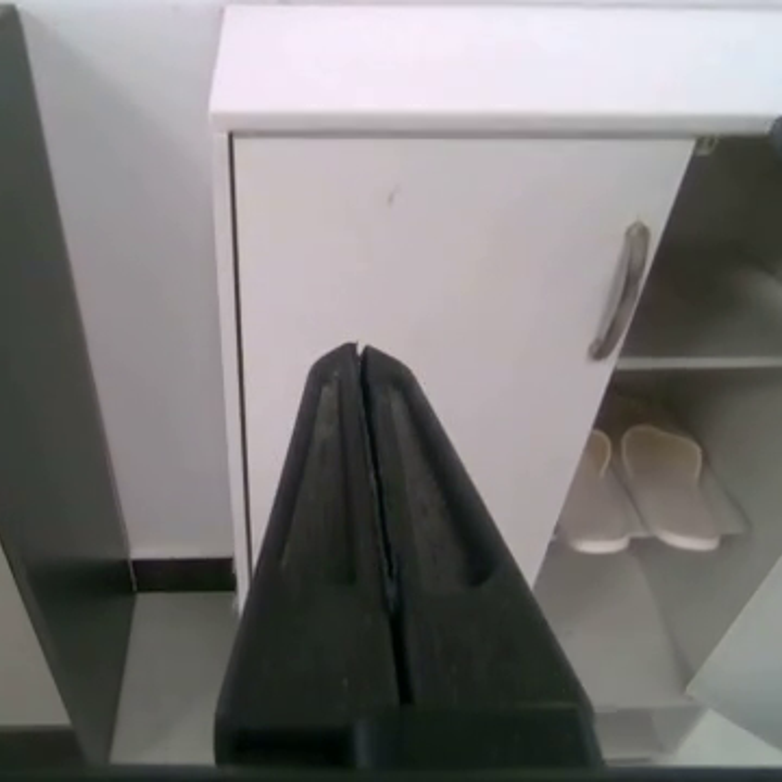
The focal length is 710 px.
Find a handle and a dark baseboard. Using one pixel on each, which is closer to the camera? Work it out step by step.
Handle: pixel (624, 292), depth ≈ 37.4 cm
Dark baseboard: pixel (205, 574), depth ≈ 85.7 cm
Compare the depths: 37.4 < 85.7
Closer to the camera: handle
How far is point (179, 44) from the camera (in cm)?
50.1
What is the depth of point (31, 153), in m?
0.511
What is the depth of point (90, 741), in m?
0.667
